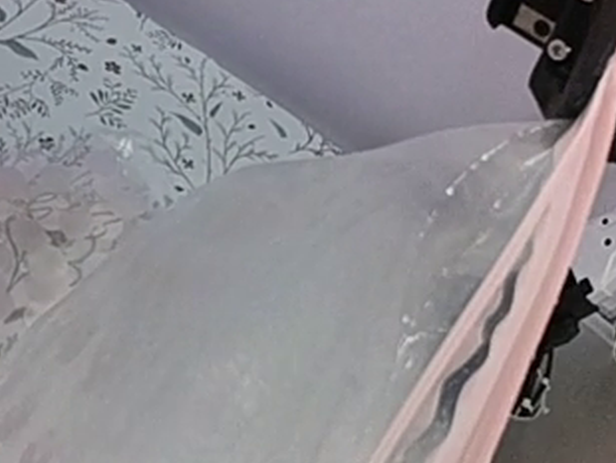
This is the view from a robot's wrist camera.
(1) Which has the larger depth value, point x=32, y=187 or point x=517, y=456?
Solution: point x=517, y=456
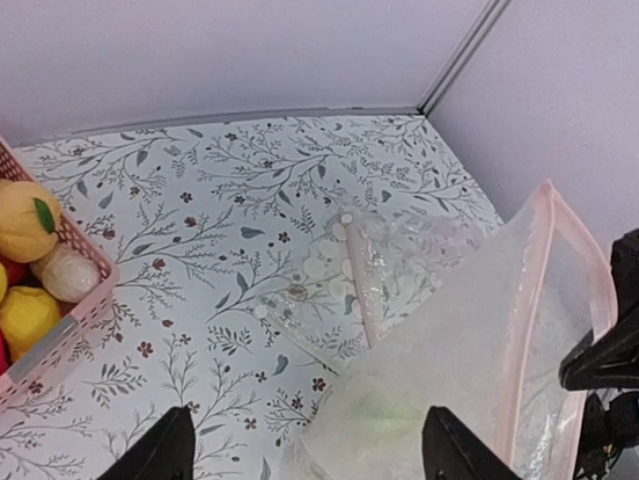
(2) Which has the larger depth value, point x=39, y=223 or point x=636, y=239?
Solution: point x=39, y=223
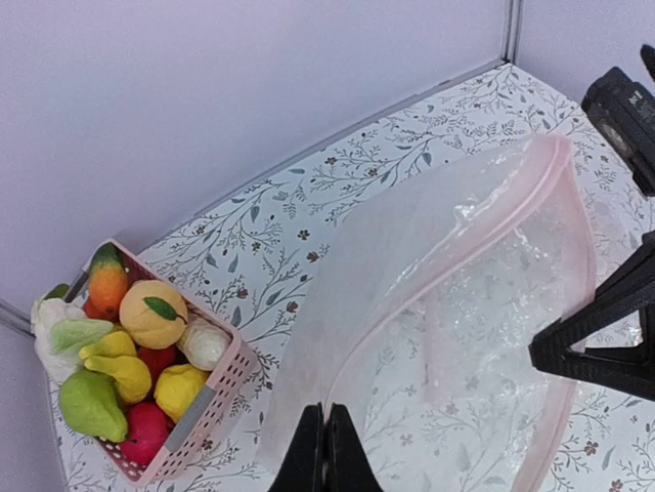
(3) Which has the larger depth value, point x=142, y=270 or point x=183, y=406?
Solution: point x=142, y=270
